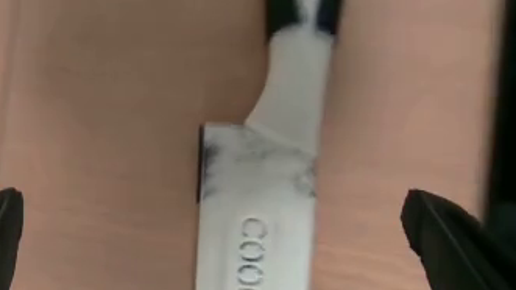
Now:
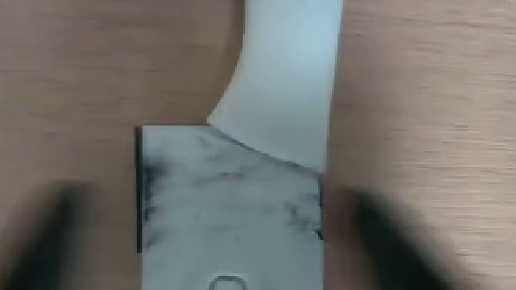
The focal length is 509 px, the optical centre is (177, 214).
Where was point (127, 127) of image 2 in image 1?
[193, 118]
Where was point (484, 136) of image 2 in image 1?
[420, 139]
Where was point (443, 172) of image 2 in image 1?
[393, 160]
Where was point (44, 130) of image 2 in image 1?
[141, 121]
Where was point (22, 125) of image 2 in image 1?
[128, 117]
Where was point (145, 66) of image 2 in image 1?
[206, 85]
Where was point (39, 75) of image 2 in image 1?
[140, 87]
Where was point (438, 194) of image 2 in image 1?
[389, 174]
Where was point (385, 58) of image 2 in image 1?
[357, 87]
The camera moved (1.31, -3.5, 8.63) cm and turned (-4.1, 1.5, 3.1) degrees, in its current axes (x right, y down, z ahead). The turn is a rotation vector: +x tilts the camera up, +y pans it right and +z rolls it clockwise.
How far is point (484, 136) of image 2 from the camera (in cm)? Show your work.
In image 1: (420, 139)
Lens distortion: small
With the camera's turn undone = (420, 139) rotated by (4.1, -1.5, -3.1) degrees = (402, 90)
Shift in x = 402 - 484 = -82 px
Pixels from centre = 402 - 177 = 225 px
Depth = (focal length · move right - pixels from centre · move ahead) / shift = (509 · 1.31 - 225 · 8.63) / (-82) = (666.79 - 1941.75) / (-82) = -1274.96 / (-82) = 15.5 cm
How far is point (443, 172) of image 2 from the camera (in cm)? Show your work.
In image 1: (393, 160)
Lens distortion: small
With the camera's turn undone = (393, 160) rotated by (4.1, -1.5, -3.1) degrees = (376, 112)
Shift in x = 376 - 443 = -67 px
Pixels from centre = 376 - 177 = 199 px
Depth = (focal length · move right - pixels from centre · move ahead) / shift = (509 · 1.31 - 199 · 8.63) / (-67) = (666.79 - 1717.37) / (-67) = -1050.58 / (-67) = 15.7 cm
